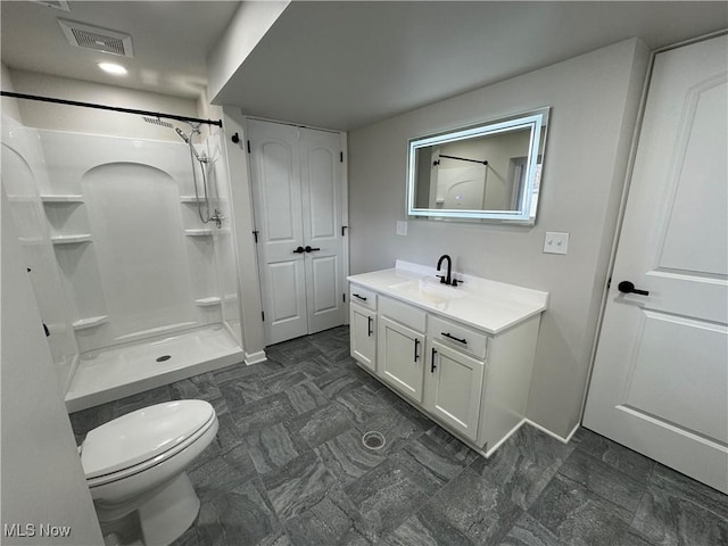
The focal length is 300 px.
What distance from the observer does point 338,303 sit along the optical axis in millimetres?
3447

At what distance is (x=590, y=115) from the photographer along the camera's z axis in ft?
4.92

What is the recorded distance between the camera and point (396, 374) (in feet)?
6.97

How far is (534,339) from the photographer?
1.82 meters

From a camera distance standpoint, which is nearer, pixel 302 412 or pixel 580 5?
pixel 580 5

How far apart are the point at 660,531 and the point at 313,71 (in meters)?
2.83

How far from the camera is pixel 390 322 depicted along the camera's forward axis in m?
2.10

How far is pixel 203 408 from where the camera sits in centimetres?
146

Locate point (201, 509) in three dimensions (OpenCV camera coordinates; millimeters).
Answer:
(-785, 1142, 1445)

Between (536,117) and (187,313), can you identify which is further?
(187,313)

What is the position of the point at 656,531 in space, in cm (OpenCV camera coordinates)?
(130, 115, 133)

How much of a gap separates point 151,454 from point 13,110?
106 inches

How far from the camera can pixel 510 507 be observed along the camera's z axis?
56.6 inches

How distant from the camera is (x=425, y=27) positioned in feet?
4.17

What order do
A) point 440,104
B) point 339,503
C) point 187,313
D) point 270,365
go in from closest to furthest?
point 339,503 → point 440,104 → point 270,365 → point 187,313

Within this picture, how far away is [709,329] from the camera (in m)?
1.44

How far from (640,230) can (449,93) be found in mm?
1387

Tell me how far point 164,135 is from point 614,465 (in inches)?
169

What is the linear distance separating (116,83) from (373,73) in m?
2.40

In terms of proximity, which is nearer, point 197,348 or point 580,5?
point 580,5

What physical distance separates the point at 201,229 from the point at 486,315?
9.38 feet

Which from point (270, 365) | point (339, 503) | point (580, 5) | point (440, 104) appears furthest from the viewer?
point (270, 365)

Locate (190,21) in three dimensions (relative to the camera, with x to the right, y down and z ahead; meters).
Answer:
(-1.00, -1.46, 1.73)
